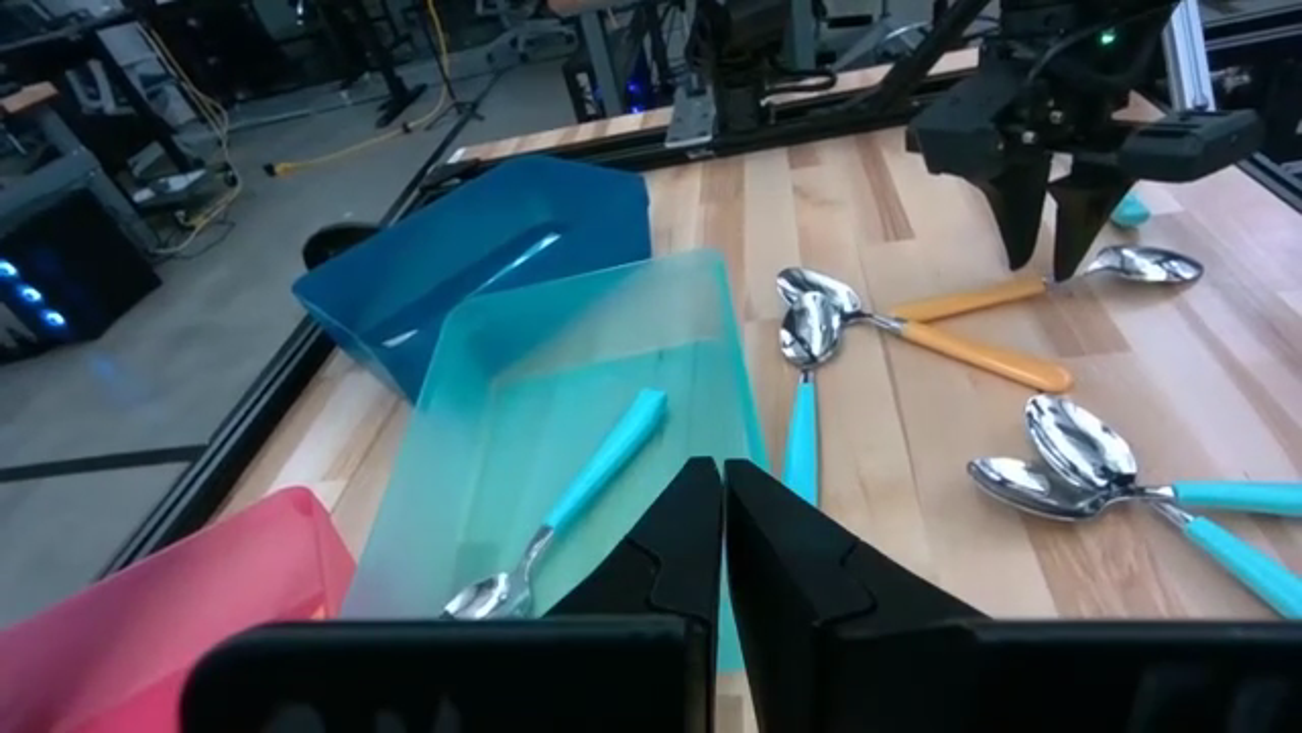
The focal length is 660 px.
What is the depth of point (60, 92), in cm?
319.5
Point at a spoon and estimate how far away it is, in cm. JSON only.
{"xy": [1020, 367], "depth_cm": 37.1}
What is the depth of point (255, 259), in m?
3.008
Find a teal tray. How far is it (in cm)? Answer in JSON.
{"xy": [554, 347], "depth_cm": 47.1}
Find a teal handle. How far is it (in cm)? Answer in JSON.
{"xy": [631, 434], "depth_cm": 39.2}
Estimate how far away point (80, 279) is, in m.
2.704
